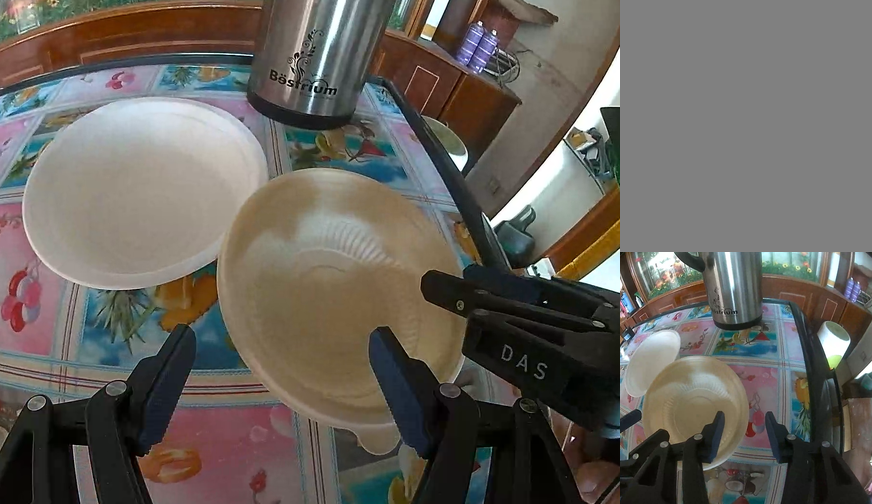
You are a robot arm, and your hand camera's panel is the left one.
- Of the spot at pixel (429, 101) and the tall steel thermos located at (314, 35), which one is farther from the camera?
a) the tall steel thermos located at (314, 35)
b) the spot at pixel (429, 101)
- b
- Of the white plate located at (141, 194) and the spot at pixel (500, 181), which one is farther from the camera?
a) the white plate located at (141, 194)
b) the spot at pixel (500, 181)
- b
- Of the spot at pixel (306, 143) and the spot at pixel (367, 330), which one is farther from the camera?
a) the spot at pixel (367, 330)
b) the spot at pixel (306, 143)
- b
- Of the cream ribbed bowl located at (333, 290) and the spot at pixel (118, 357), which one is farther from the camera?
a) the spot at pixel (118, 357)
b) the cream ribbed bowl located at (333, 290)
- b
- Estimate the distance that separates the white plate located at (141, 194) and the tall steel thermos located at (314, 35).
a) 19.4cm
b) 9.9cm
- a
- How far from the cream ribbed bowl located at (333, 290) is the spot at pixel (367, 330)?
a) 3.3cm
b) 6.4cm
c) 4.6cm
d) 9.0cm
- a
- Please compute the straight-line distance between the spot at pixel (306, 143) and the spot at pixel (215, 115).
a) 11.2cm
b) 3.3cm
c) 6.1cm
- a
